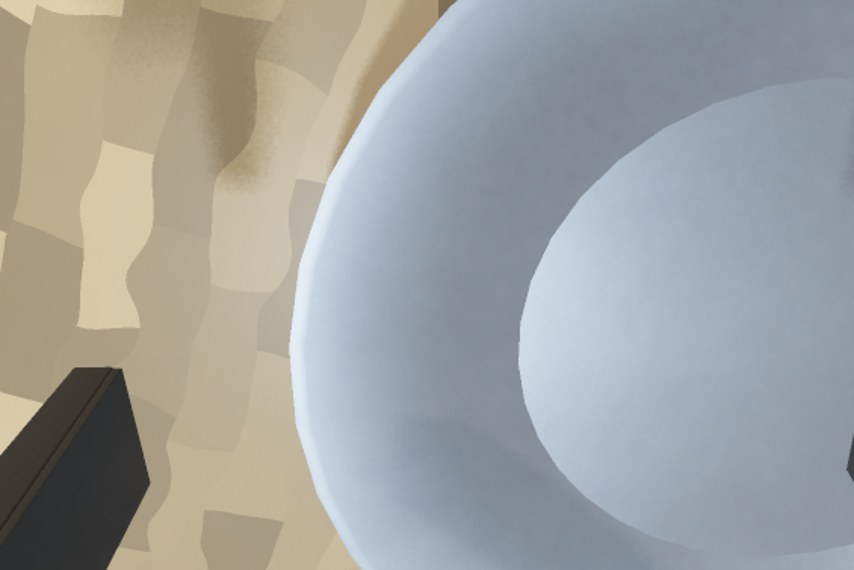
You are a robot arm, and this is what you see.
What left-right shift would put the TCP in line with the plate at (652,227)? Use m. right by 0.032 m
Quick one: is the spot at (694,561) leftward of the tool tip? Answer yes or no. no
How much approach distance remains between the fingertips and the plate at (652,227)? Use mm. around 49 mm
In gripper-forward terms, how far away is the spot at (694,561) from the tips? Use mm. around 47 mm
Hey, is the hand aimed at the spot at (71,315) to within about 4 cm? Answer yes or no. no
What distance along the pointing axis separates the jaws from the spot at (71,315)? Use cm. around 5.4 cm
